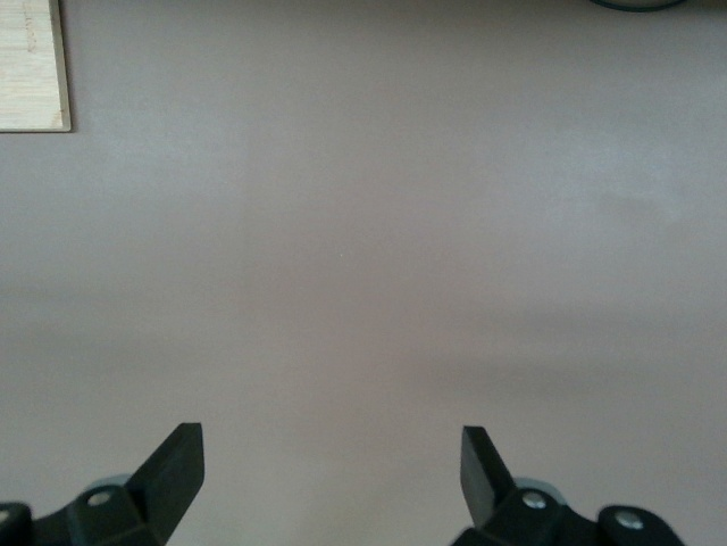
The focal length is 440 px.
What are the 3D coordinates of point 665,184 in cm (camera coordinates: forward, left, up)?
(57.4, -39.4, 11.8)

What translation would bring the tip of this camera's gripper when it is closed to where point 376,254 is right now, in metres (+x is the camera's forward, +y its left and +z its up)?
(0.418, -0.024, 0.087)

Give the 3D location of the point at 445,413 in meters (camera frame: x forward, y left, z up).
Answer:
(0.620, -0.112, -0.196)

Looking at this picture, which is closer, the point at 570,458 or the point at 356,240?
the point at 356,240

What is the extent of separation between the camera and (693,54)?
548 mm

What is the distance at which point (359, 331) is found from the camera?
59.9 cm

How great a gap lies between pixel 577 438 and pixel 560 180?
367mm

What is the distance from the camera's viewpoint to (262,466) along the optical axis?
0.629 m

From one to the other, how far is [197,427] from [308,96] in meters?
0.488

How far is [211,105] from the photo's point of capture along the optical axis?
548 millimetres

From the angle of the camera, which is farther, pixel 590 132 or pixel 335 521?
pixel 335 521

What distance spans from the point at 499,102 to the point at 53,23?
54.9 centimetres

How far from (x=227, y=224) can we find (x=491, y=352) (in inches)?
15.52

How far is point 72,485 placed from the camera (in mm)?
627

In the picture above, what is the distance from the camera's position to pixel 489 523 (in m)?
0.098

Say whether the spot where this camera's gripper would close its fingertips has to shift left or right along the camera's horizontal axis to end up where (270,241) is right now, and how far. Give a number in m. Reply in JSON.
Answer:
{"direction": "left", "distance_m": 0.114}

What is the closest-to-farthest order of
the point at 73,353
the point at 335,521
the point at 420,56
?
the point at 420,56 → the point at 73,353 → the point at 335,521

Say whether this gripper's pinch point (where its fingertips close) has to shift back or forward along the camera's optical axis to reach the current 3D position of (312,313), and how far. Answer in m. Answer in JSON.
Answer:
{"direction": "forward", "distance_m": 0.430}

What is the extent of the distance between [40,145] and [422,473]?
2.213 feet

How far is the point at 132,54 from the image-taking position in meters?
0.536

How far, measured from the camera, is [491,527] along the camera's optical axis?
0.314 feet

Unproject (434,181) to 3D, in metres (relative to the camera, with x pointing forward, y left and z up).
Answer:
(0.568, -0.088, 0.120)

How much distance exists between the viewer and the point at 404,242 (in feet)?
1.904

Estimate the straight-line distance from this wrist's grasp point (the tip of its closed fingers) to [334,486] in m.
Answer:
0.533

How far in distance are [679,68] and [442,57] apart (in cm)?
30.2

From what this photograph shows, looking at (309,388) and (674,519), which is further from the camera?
(674,519)

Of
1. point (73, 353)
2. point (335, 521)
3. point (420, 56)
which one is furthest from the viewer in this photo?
point (335, 521)
